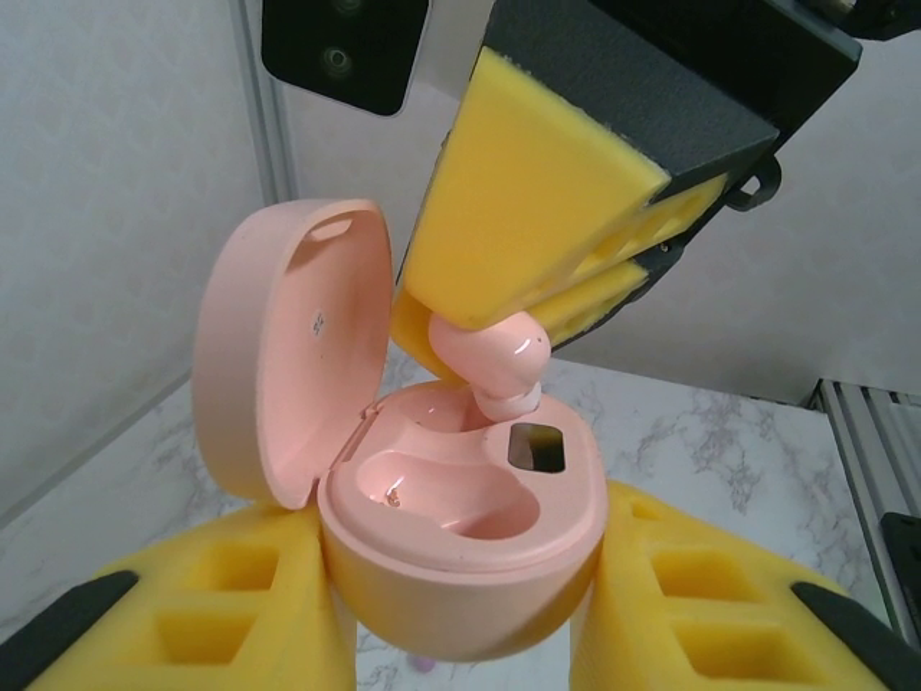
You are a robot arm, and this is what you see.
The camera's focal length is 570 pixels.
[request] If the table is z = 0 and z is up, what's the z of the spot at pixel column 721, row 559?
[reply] roughly 13.2 inches
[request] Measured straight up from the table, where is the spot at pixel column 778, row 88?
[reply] roughly 15.0 inches
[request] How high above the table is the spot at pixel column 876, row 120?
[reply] roughly 11.6 inches
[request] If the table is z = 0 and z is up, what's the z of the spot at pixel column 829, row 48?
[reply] roughly 15.3 inches
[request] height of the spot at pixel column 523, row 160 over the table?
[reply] roughly 14.8 inches
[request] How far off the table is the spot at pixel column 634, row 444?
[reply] roughly 0.0 inches
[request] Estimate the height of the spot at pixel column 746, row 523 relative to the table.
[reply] roughly 0.0 inches
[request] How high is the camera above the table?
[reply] roughly 15.7 inches
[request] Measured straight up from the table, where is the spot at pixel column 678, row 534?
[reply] roughly 13.1 inches
